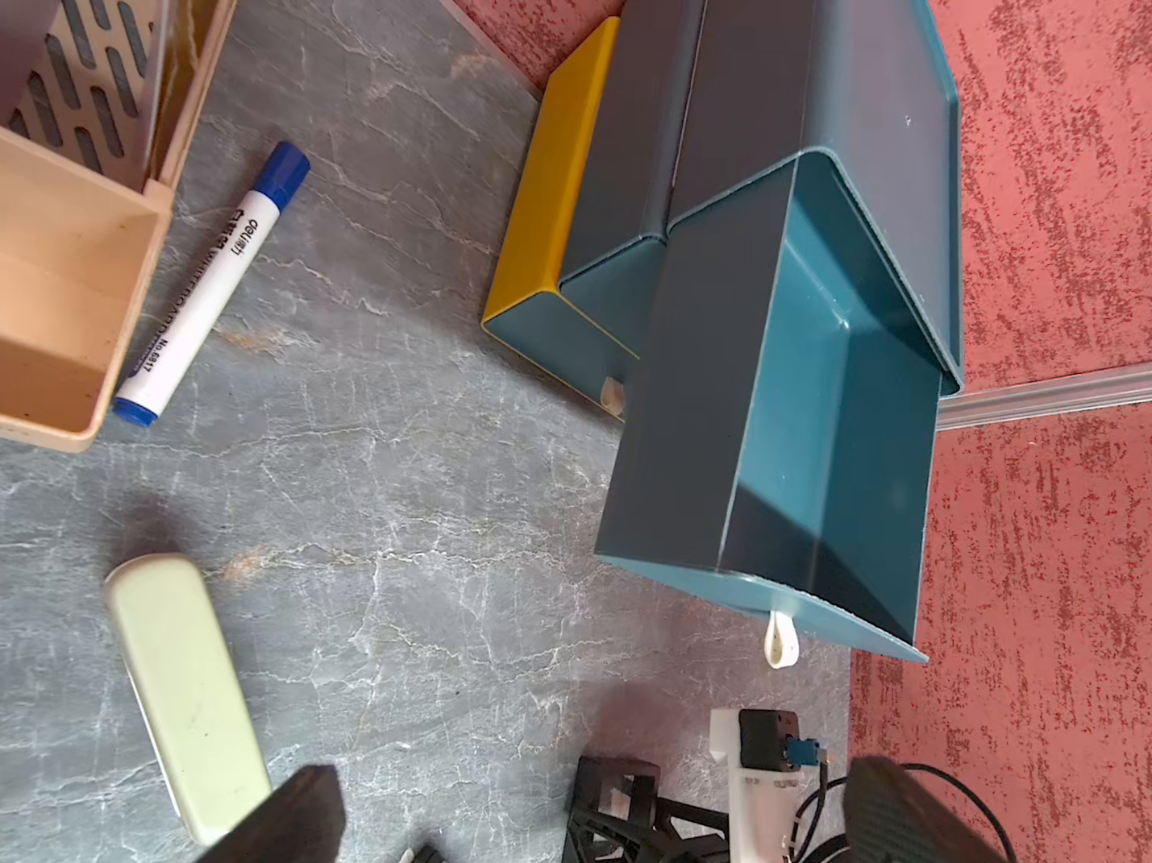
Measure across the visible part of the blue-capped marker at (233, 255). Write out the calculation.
True size ≈ 14.4 cm
Endpoints: (127, 420), (300, 151)
Size in pixels = sqrt((300 - 127)^2 + (420 - 151)^2) = 320 px
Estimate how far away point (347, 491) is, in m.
0.29
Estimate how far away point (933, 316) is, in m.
0.29
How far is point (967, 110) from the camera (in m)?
0.40
